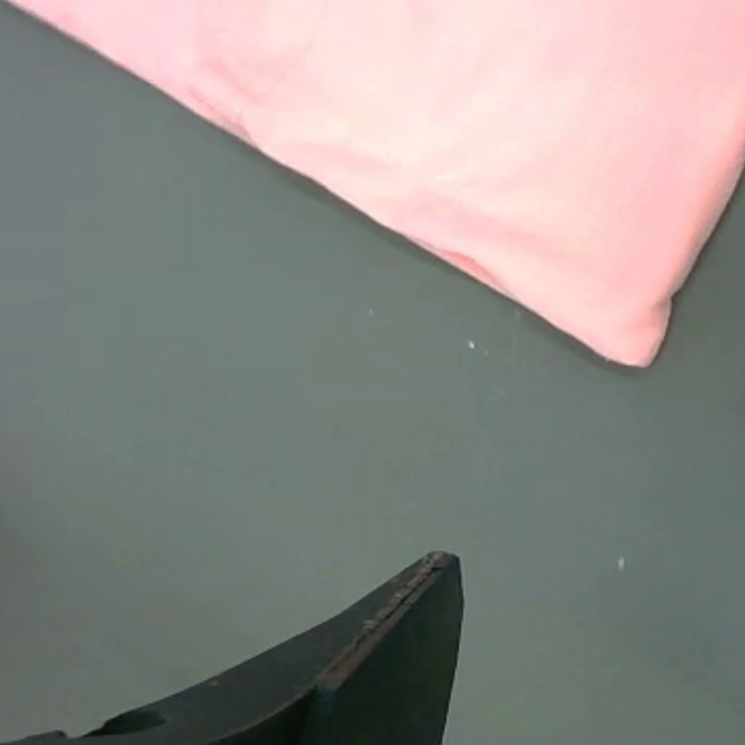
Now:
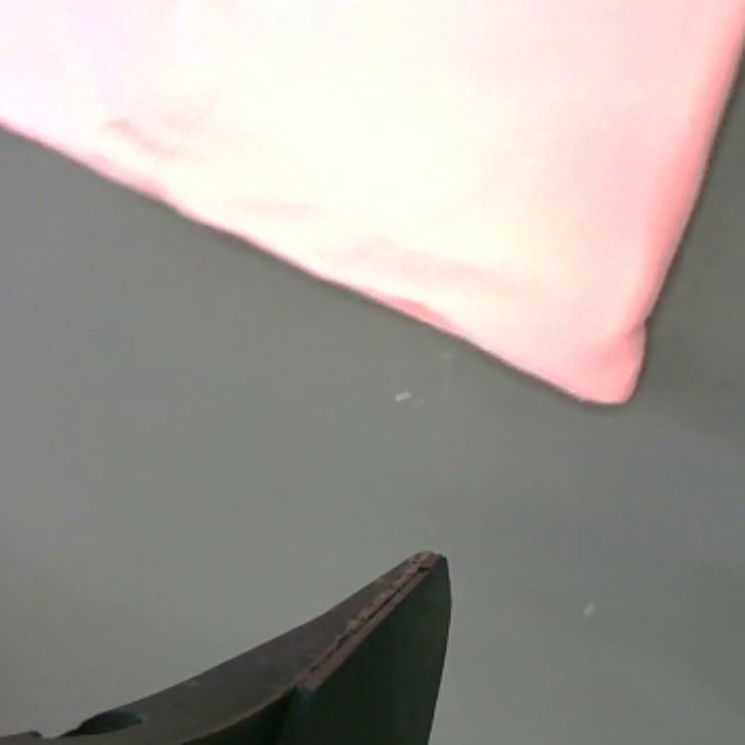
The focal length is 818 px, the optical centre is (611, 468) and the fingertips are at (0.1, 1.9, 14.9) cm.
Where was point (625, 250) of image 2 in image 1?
[663, 231]
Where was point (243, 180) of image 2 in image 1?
[325, 131]
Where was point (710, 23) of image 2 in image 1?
out of view
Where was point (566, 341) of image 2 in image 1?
[600, 306]
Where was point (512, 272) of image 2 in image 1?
[559, 239]
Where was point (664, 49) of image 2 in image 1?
[721, 57]
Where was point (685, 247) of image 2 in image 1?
[716, 234]
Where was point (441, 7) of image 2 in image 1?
[529, 0]
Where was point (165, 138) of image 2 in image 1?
[256, 84]
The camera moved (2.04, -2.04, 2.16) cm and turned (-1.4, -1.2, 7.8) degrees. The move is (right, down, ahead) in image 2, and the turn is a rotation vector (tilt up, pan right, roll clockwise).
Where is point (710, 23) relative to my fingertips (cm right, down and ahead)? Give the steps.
Match in image 1: out of view, so can't triangulate
Depth by eye ~ 20.9 cm
Right of the camera = (x - centre x) * depth / focal length = (710 - 611) * 20.9 / 818 = 2.5 cm
Down from the camera = (y - centre y) * depth / focal length = (23 - 468) * 20.9 / 818 = -11.4 cm
From the fingertips = (right, down, depth) - fingertips = (2.5, -11.4, 20.9) - (0.1, 1.9, 14.9) = (2.4, -13.3, 6.0) cm
Between the fingers? no
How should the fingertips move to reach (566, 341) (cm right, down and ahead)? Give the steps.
Match in image 1: (600, 306)
Lens distortion: small
Without the rotation = (600, 306) rotated by (1.4, 1.2, -7.8) degrees = (594, 287)
Disparity in y = 287 - 341 = -54 px
Pixels from centre = 287 - 468 = -181 px
Depth = (focal length * move down - pixels from centre * move ahead) / disparity = (818 * (-2.04) - (-181) * 2.16) / (-54) = (-1668.72 - (-390.96)) / (-54) = -1277.76 / (-54) = 23.7 cm
Right of the camera = (x - centre x) * depth / focal length = (566 - 611) * 23.7 / 818 = -1.3 cm
Down from the camera = (y - centre y) * depth / focal length = (341 - 468) * 23.7 / 818 = -3.7 cm
From the fingertips = (right, down, depth) - fingertips = (-1.3, -3.7, 23.7) - (0.1, 1.9, 14.9) = (-1.4, -5.6, 8.8) cm
Between the fingers? no
